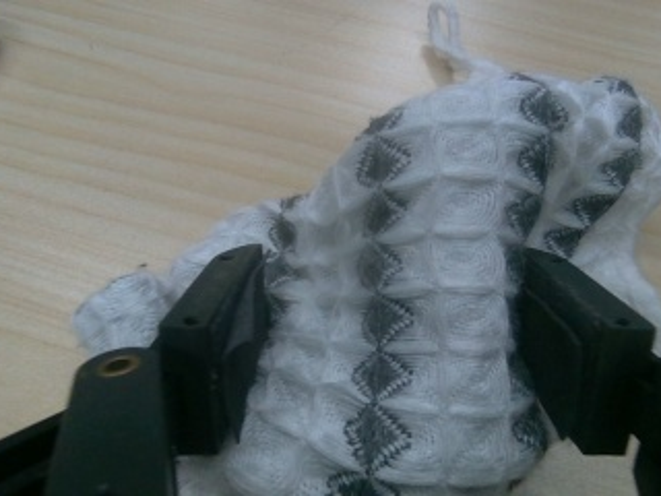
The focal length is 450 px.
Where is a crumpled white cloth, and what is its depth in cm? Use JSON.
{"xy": [445, 280], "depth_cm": 7.3}
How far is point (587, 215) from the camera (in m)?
0.09
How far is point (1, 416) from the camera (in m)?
0.10
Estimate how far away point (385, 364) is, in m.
0.07
